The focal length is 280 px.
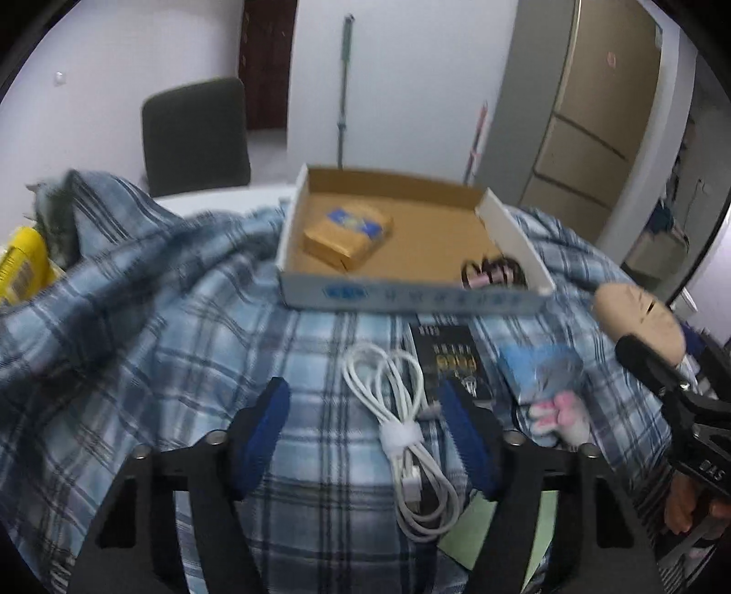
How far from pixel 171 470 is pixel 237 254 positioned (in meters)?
0.192

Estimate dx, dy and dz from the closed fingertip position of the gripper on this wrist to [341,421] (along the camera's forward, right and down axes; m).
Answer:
(0.030, -0.014, 0.033)

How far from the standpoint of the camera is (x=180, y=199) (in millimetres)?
327

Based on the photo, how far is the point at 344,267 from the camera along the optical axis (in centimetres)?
24.5

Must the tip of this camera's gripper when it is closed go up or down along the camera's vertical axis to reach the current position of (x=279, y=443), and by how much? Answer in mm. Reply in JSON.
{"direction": "down", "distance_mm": 43}

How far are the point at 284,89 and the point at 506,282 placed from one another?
12.485 feet

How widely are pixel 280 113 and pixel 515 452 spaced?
3.993 meters

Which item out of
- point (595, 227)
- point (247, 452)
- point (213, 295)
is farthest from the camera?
point (595, 227)

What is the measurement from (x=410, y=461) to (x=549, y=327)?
0.662 ft

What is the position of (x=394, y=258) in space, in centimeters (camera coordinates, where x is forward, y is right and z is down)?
(26.8, 2.8, -4.8)

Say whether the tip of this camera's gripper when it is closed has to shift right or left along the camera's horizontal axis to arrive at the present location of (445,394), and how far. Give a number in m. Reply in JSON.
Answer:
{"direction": "right", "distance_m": 0.033}

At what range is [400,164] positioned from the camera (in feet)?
4.095

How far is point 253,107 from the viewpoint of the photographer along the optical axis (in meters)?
2.796

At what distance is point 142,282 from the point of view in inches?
6.48

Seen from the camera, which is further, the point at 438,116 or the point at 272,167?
the point at 272,167

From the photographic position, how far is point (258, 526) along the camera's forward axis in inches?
4.26

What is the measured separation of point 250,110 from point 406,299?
4.034m

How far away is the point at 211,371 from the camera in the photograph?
162mm

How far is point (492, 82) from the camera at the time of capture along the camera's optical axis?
0.892 m

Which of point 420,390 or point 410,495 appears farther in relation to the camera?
point 420,390

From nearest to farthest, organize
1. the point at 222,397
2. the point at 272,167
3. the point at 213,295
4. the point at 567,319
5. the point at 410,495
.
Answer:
the point at 410,495, the point at 222,397, the point at 213,295, the point at 567,319, the point at 272,167

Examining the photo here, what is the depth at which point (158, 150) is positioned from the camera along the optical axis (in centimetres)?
60.7

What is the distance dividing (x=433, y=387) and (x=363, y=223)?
17.4cm

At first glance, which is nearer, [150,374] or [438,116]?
[150,374]

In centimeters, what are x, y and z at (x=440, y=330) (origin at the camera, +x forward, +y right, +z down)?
(19.0, 5.2, 1.5)

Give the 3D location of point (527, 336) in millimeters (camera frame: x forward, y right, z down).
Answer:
(229, 150, 25)

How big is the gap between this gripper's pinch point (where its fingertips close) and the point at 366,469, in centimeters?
5.8
